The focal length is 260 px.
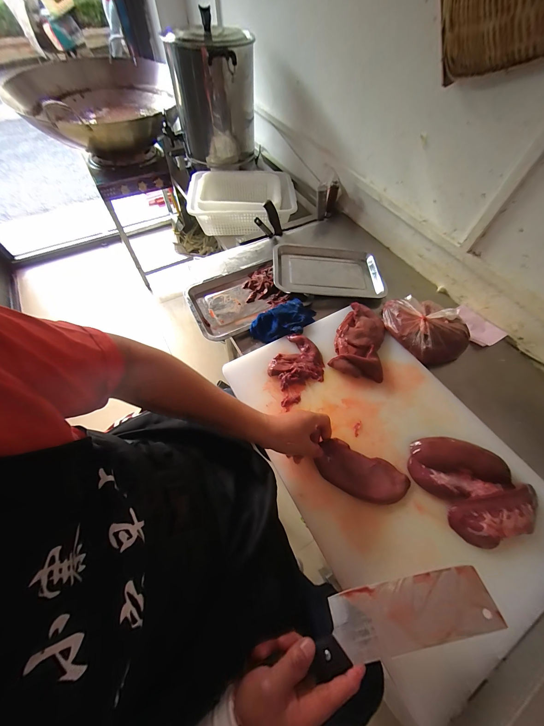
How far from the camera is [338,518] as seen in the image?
42.1 centimetres

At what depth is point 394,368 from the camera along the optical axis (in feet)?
1.881

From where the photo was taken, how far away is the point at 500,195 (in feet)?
1.756

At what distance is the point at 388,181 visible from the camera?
0.742 m

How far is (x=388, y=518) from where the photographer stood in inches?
16.73

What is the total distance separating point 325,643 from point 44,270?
2.536 m

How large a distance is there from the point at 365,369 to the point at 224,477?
0.365 meters

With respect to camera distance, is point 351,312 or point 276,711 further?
point 351,312

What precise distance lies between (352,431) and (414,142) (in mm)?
725

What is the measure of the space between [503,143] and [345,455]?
2.213ft

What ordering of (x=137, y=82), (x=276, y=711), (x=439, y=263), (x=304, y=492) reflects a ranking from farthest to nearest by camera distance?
(x=137, y=82) > (x=439, y=263) > (x=304, y=492) > (x=276, y=711)

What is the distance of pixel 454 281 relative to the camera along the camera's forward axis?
0.691 m

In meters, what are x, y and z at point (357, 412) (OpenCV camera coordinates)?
(0.175, 0.100, 0.524)

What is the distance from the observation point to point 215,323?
25.67 inches

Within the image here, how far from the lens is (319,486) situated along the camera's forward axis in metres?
0.445

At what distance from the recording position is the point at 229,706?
28.9 centimetres

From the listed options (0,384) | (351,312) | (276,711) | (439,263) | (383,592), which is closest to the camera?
(0,384)

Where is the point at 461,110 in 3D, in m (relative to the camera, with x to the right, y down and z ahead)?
(0.396, -0.527, 0.539)

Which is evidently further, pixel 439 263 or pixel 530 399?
pixel 439 263

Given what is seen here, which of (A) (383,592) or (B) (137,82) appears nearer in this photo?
(A) (383,592)

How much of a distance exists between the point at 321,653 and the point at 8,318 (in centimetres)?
50.0

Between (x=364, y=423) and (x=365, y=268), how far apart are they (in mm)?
487

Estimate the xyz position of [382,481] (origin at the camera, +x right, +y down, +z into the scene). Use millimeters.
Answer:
(192, 206, 448)
